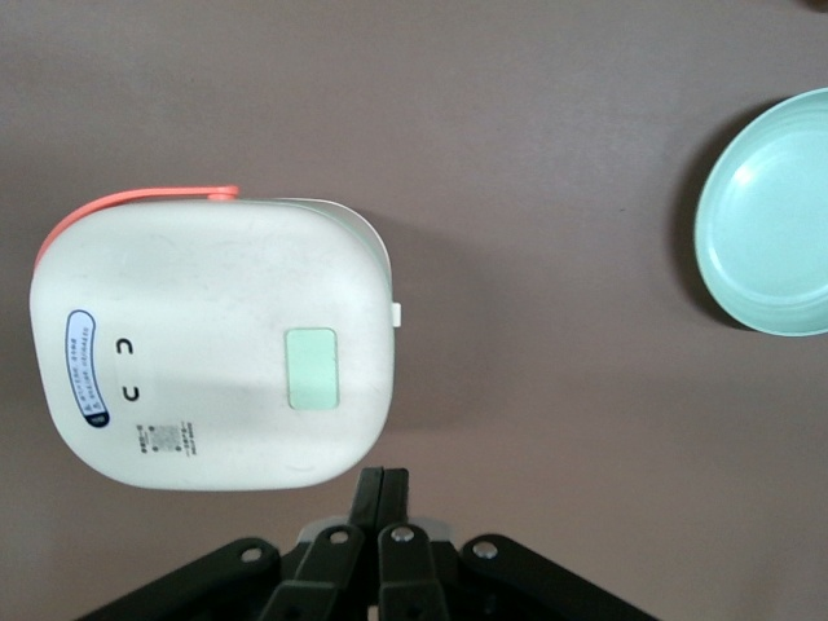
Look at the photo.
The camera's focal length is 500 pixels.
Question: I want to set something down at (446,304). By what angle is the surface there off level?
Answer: 0°.

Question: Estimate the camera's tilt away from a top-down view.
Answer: 14°.

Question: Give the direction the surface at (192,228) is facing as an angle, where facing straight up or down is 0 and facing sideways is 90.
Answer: 23°.

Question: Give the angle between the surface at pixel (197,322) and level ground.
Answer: 1°.

